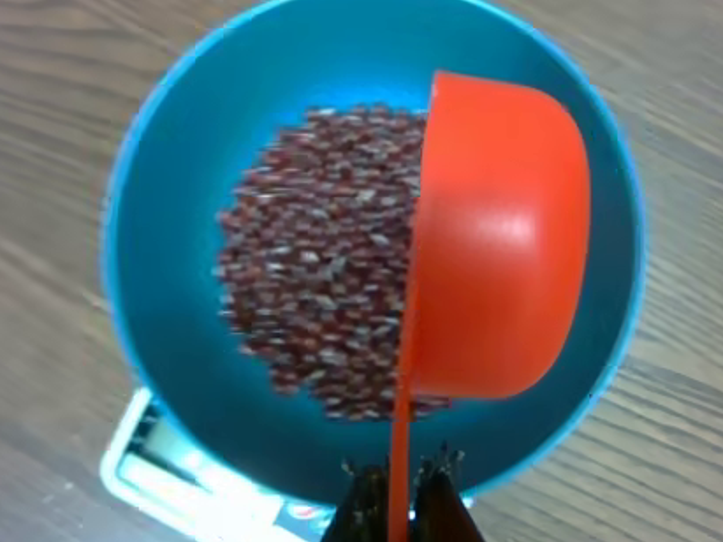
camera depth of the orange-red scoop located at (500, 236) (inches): 4
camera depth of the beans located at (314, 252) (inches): 9
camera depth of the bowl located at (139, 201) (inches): 8
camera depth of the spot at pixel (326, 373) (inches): 9
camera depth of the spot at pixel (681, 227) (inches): 10
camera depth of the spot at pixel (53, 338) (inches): 11
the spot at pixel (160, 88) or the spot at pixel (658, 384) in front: spot at pixel (160, 88)
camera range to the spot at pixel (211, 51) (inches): 7
